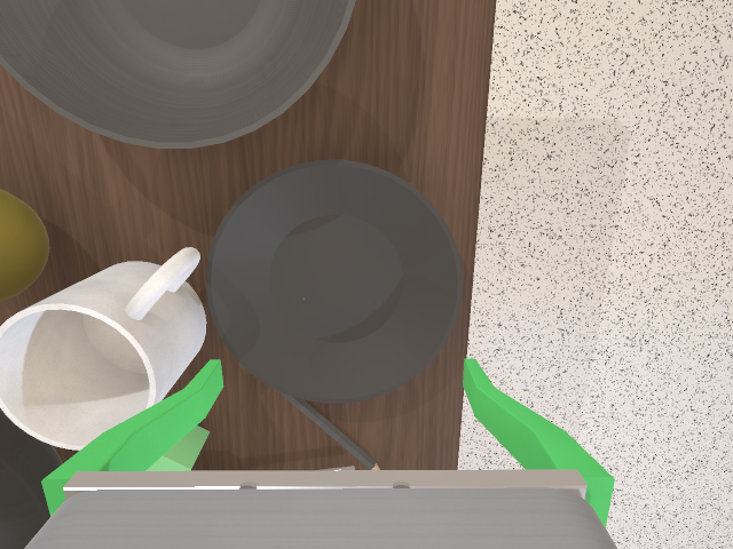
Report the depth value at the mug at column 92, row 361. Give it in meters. 0.284 meters
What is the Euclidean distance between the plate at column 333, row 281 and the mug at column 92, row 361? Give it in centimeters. 16.3 centimeters
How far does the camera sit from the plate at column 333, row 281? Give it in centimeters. 28.4 centimeters
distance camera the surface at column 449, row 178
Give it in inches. 10.7 inches
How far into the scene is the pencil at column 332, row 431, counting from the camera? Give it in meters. 0.311 meters
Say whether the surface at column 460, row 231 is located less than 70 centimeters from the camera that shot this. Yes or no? yes
